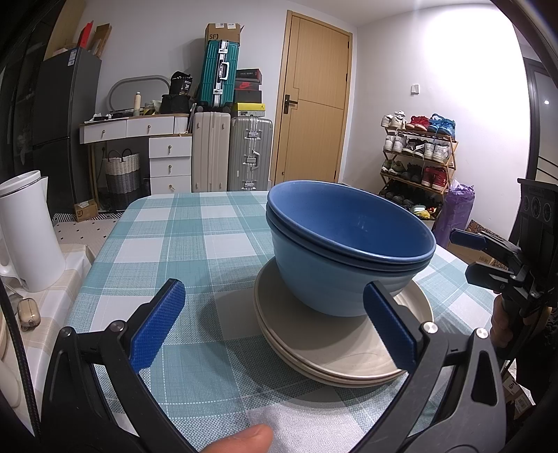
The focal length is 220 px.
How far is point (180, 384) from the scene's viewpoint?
0.145 meters

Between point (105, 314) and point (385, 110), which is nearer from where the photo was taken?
point (105, 314)

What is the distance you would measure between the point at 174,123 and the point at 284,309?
1.977m

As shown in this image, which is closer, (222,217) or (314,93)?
(222,217)

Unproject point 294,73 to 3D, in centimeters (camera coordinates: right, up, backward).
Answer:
(29.4, 195.7, -238.5)

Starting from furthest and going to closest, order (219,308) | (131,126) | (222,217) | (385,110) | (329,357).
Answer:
(385,110) > (131,126) > (222,217) > (219,308) > (329,357)

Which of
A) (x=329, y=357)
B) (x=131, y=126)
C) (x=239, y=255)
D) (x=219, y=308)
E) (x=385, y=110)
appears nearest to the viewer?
(x=329, y=357)

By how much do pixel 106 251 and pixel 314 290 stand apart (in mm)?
384

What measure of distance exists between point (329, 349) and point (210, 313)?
15.1cm

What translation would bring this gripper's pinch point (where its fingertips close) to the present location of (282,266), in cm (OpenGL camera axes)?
(1.0, -1.2, -7.6)

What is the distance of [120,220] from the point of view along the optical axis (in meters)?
0.444

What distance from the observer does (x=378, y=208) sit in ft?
0.946

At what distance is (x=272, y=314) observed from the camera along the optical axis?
0.212 metres

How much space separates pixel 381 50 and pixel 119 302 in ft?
11.986

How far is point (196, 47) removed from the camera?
1733 millimetres

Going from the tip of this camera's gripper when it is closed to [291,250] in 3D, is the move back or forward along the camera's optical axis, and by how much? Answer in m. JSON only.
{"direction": "forward", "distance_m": 0.044}

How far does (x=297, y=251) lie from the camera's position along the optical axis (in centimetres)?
16.8

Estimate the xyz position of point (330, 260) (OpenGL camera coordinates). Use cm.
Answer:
(4.2, -3.1, -15.1)

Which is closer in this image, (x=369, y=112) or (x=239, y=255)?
(x=239, y=255)

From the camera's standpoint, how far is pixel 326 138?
2902mm

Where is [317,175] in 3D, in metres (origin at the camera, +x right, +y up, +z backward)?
(0.661, 0.637, -3.086)

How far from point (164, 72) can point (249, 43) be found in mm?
1130

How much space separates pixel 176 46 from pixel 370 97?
105.05 inches

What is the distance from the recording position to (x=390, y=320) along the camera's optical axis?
2.85 inches

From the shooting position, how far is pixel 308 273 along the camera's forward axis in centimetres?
17.2

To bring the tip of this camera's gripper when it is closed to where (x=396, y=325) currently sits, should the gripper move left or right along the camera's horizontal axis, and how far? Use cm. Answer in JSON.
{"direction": "right", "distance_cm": 5.0}

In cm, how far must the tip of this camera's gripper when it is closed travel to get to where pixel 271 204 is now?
8.0
